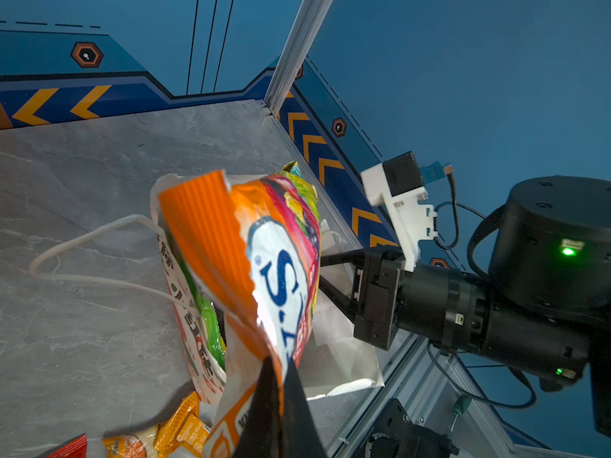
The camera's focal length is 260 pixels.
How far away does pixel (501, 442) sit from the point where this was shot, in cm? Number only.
63.3
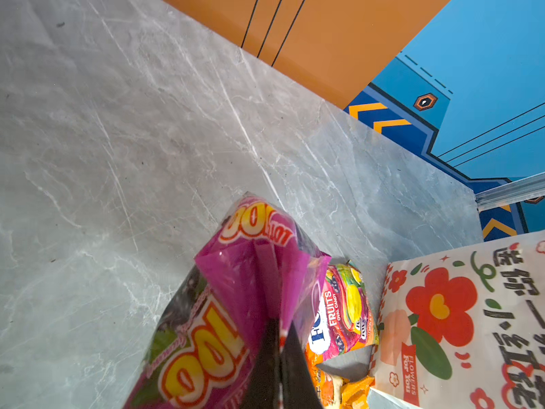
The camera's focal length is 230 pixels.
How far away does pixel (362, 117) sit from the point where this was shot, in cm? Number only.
58.3
